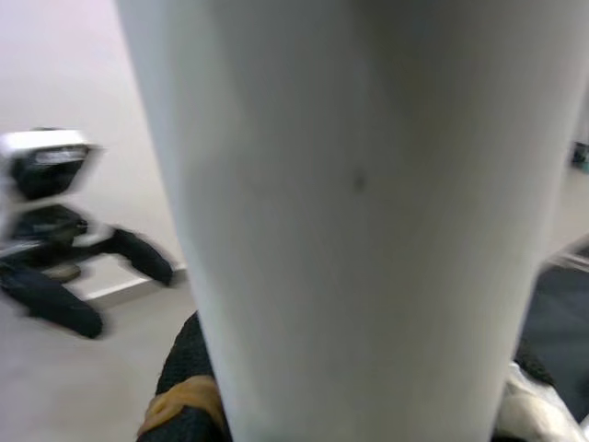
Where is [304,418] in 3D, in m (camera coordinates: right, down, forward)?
(0.001, 0.034, 0.063)

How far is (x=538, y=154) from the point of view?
49 millimetres

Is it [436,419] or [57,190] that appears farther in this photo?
[57,190]

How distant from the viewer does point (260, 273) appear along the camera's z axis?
0.06 metres

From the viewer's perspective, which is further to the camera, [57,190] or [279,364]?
[57,190]

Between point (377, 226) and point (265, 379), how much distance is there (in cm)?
3.3

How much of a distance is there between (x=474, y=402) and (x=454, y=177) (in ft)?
0.14

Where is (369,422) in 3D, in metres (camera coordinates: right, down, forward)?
(0.011, 0.034, 0.062)

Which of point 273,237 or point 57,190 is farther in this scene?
point 57,190

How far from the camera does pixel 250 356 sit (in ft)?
0.20

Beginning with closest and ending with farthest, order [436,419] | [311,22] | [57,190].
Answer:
1. [311,22]
2. [436,419]
3. [57,190]

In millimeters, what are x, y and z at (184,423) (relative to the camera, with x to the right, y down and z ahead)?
(-19, 35, 63)

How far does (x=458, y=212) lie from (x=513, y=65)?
18 mm

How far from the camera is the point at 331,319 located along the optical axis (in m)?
0.06

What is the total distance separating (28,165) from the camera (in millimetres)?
239

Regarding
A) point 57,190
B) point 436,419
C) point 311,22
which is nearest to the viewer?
point 311,22

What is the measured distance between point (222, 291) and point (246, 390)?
1.9 centimetres

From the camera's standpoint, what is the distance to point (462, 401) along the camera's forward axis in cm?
6.3

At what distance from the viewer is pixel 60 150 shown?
0.824 feet

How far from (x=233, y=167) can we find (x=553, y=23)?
0.04m

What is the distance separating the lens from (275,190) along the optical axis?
0.161 feet

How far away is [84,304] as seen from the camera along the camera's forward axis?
235mm

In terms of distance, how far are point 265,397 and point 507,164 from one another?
5.2 centimetres
